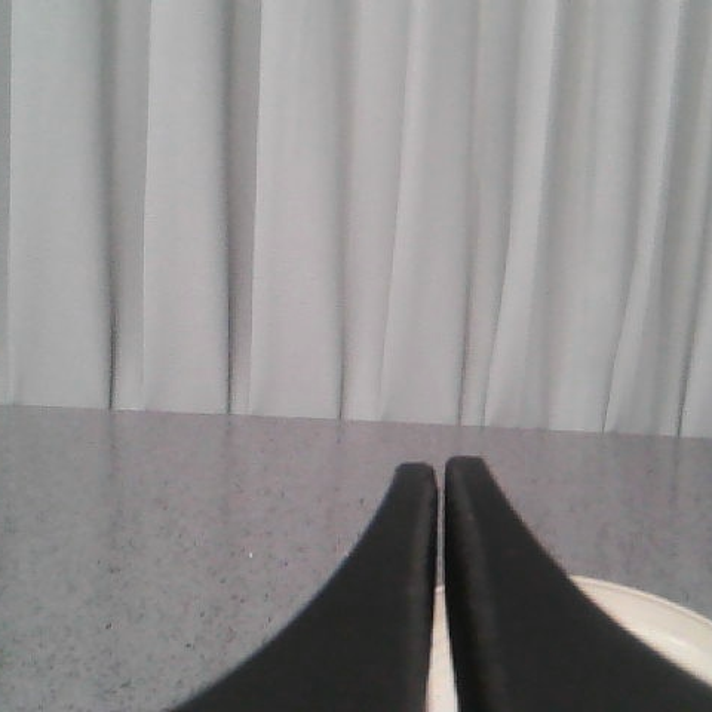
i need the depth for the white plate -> Around 37.0 cm
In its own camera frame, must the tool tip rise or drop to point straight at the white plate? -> Down
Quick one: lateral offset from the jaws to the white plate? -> Right 13.0 cm
